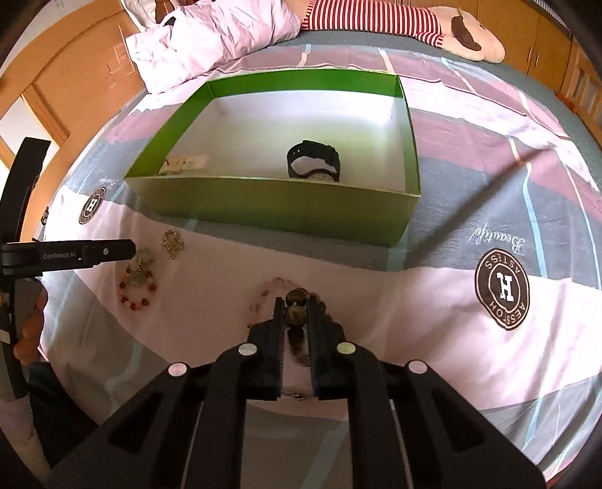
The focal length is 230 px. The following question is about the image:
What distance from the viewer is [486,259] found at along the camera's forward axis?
0.17m

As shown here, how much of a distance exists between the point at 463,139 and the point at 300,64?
38.5cm

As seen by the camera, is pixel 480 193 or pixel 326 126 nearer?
pixel 480 193

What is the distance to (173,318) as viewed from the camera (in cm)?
18.8

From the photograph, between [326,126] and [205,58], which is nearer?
[326,126]

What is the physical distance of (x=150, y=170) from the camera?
224mm

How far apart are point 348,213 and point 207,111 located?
285mm

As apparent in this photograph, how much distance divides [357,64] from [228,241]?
479 mm

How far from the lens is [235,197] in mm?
178

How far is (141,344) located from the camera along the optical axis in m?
0.18

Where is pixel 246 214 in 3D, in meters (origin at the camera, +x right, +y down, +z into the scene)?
(-0.047, -0.027, 0.200)

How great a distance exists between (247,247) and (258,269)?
0.03 metres

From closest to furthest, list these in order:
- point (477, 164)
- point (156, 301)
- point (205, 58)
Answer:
point (156, 301) → point (477, 164) → point (205, 58)

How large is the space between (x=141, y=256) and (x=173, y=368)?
0.22 meters

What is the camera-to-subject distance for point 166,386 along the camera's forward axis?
52 mm

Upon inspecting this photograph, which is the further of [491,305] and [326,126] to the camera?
[326,126]

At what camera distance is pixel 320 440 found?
130mm

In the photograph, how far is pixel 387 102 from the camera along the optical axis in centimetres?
25.1

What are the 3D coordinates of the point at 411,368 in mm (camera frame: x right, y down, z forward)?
(36, 41, 63)

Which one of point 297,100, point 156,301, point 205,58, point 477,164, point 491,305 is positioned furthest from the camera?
point 205,58

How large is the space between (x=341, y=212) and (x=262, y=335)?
0.359 feet

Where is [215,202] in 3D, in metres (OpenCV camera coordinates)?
(-0.075, -0.037, 0.192)

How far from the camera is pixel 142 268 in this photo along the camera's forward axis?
217 mm
